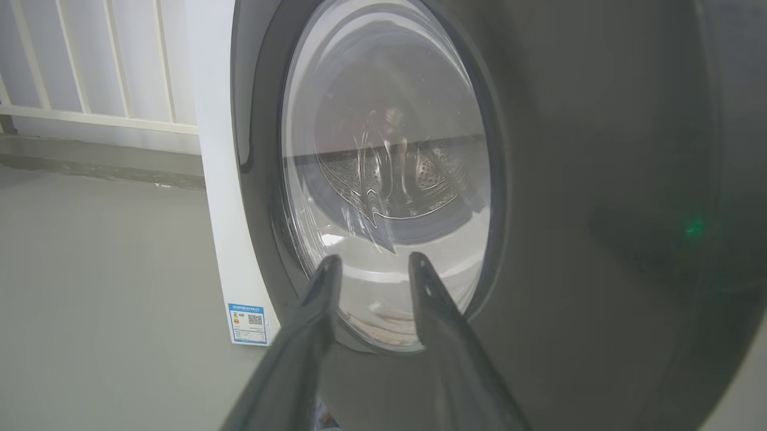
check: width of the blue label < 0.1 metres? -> yep
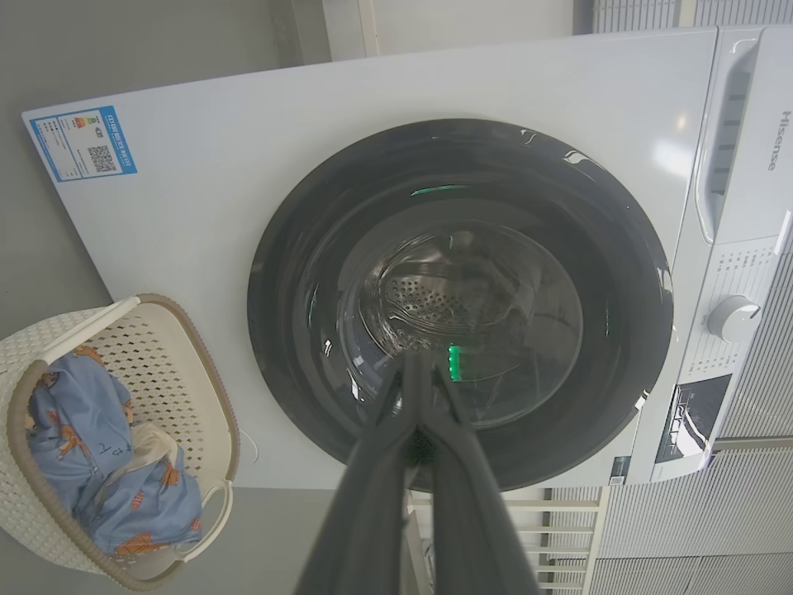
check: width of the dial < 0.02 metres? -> nope
